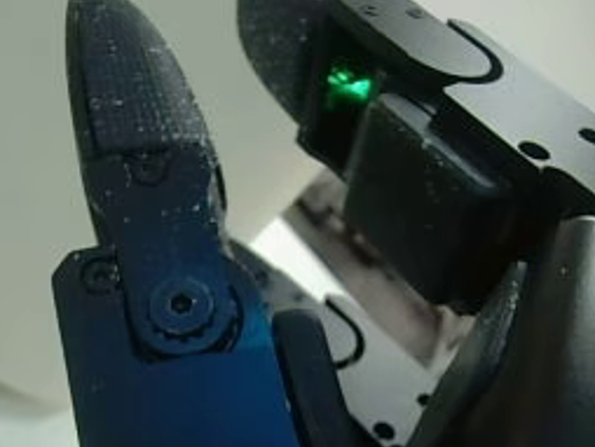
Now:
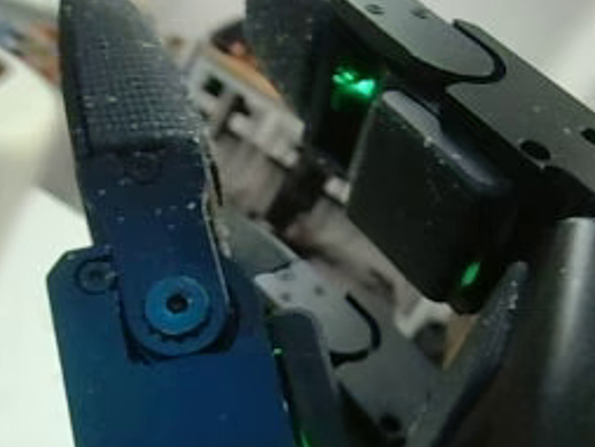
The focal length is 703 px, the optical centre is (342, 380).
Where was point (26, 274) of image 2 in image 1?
hidden
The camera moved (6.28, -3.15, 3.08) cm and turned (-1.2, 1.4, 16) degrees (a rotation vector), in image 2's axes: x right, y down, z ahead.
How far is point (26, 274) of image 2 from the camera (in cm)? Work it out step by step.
In image 1: hidden, so can't triangulate
Depth by eye ≈ 47.4 cm
